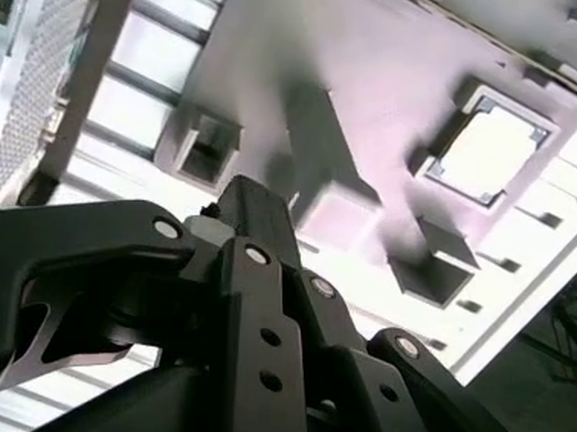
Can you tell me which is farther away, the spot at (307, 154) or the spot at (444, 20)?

The spot at (444, 20).

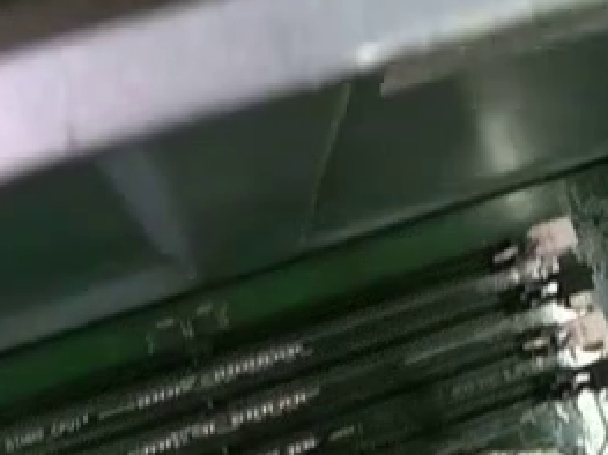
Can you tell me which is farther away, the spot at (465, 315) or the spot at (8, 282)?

The spot at (465, 315).

